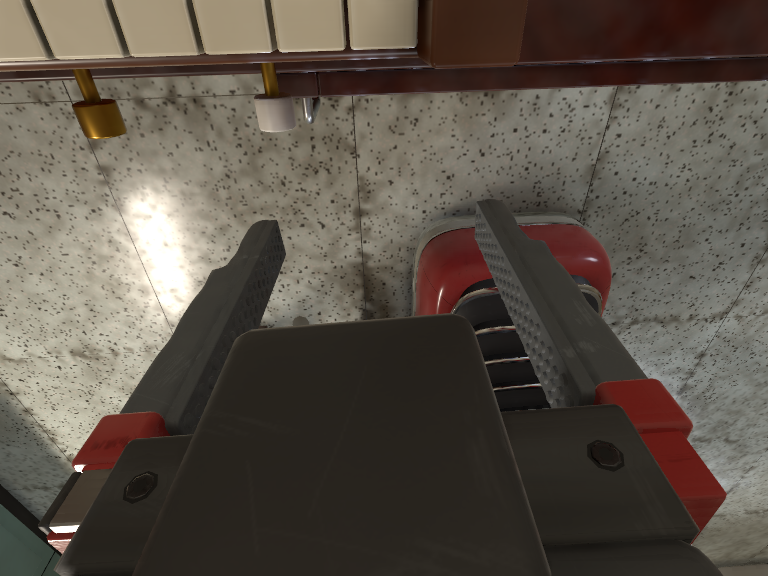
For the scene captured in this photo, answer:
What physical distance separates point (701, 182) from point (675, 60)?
926mm

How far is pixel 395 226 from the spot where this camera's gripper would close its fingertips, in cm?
88.6

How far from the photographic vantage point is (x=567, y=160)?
3.176 ft

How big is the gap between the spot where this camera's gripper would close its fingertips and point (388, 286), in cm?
98.4

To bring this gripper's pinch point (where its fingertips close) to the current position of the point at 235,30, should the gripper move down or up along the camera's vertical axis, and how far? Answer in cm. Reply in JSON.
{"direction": "up", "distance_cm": 5.6}

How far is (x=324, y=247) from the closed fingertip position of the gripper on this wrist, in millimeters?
916

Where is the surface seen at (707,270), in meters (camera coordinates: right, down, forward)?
(0.966, -0.052, 1.187)

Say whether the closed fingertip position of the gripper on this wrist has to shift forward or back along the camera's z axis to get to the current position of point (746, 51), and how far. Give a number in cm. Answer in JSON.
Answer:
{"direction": "forward", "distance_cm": 12.6}

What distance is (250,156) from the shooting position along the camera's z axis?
3.011ft

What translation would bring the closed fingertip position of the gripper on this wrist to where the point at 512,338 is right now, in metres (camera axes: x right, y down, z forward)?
(0.283, 0.135, 0.699)

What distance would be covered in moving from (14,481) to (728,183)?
2.64 metres

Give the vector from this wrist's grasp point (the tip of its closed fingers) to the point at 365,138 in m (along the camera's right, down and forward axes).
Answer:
(-0.040, -0.317, 0.743)

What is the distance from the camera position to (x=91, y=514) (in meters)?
0.06

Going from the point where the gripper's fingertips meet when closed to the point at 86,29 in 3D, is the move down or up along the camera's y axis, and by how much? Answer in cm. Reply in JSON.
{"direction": "up", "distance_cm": 5.4}

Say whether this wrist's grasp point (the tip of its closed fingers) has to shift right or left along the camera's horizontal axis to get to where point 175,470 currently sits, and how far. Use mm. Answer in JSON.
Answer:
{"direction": "left", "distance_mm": 29}

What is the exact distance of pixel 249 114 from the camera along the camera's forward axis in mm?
867

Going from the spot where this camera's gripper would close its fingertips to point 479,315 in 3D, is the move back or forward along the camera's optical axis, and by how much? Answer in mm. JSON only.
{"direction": "forward", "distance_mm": 707}

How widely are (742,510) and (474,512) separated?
3.07m

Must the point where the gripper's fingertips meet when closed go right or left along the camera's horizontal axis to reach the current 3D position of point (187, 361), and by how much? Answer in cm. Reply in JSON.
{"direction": "left", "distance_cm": 4.4}

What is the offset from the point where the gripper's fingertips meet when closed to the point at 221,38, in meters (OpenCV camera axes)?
(-0.049, -0.054, -0.041)
